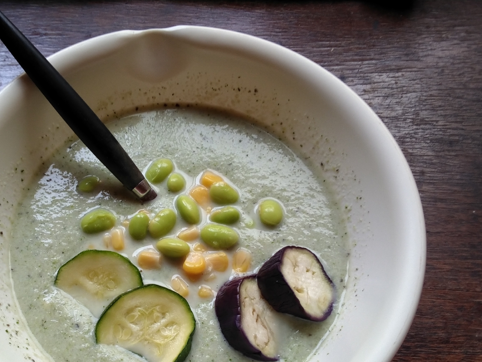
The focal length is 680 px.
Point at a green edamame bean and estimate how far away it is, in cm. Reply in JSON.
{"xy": [219, 236], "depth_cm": 29.8}
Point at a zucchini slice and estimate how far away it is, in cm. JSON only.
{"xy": [149, 325], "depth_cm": 28.5}
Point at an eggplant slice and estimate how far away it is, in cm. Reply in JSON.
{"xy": [246, 319], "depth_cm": 28.1}
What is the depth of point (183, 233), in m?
0.30
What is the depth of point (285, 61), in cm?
29.3
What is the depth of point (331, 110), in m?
0.29
